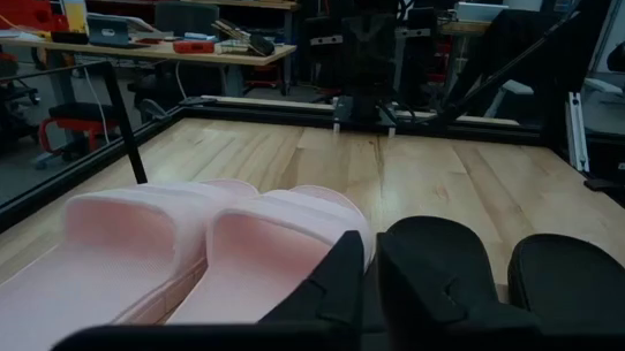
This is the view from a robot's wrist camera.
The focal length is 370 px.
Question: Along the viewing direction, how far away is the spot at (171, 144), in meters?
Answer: 0.659m

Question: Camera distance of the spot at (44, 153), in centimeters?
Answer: 301.0cm

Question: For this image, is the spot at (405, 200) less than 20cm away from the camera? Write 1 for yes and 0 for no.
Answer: 0

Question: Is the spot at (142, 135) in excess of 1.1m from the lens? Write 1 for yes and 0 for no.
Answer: 0

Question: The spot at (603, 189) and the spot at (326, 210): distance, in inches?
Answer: 21.0in

